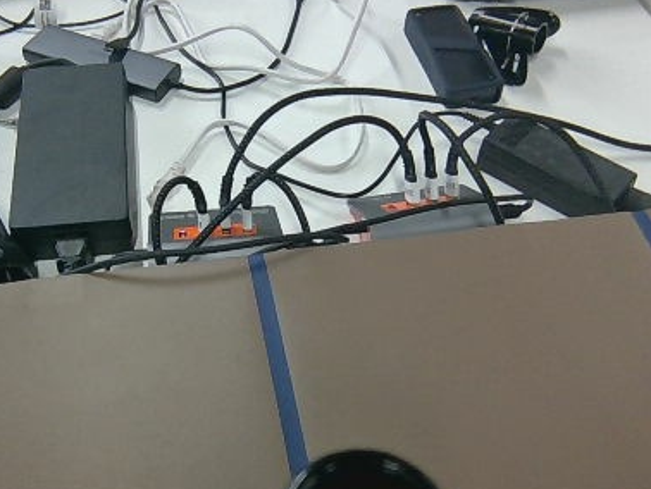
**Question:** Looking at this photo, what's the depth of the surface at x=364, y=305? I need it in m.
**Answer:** Around 0.459 meters.

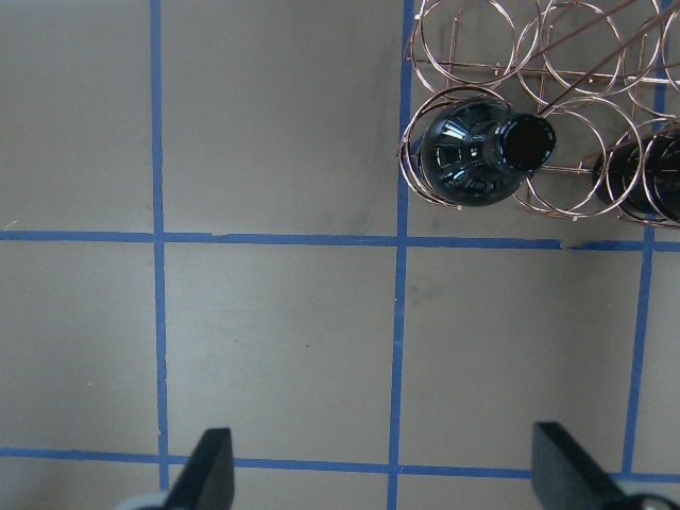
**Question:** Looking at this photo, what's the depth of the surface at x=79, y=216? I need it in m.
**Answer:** Around 0.504 meters.

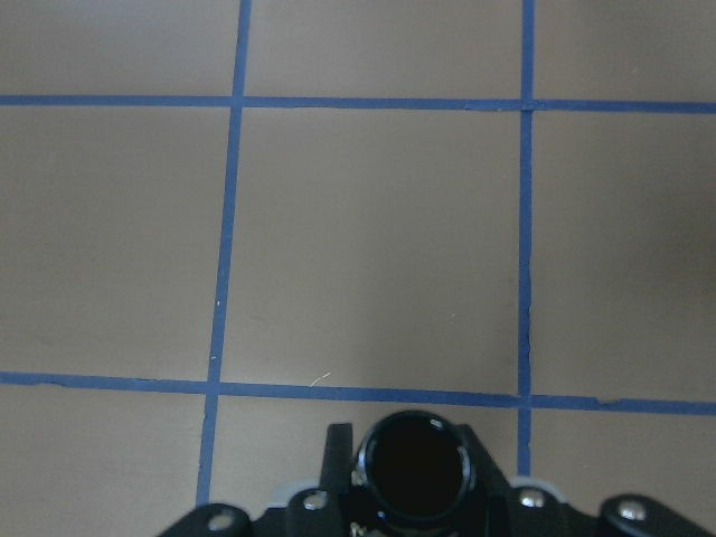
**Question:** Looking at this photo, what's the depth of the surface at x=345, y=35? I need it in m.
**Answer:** Around 0.451 meters.

